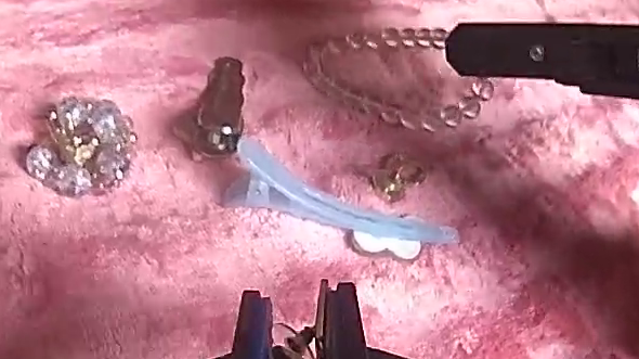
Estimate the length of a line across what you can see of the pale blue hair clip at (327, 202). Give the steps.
Physical span ≈ 6.9 cm
Edge pixels: (246, 174), (447, 243)
Span in the image = √((447 - 246)² + (243 - 174)²) = 213 px
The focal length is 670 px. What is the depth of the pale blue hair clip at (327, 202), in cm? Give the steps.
Distance = focal length · physical span / span in the image = 670 · 6.9 / 213 = 21.7 cm
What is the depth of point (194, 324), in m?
0.165
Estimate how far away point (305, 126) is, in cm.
23.5
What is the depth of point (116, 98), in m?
0.217
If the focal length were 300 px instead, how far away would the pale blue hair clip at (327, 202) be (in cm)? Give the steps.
Distance = focal length · physical span / span in the image = 300 · 6.9 / 213 = 9.7 cm
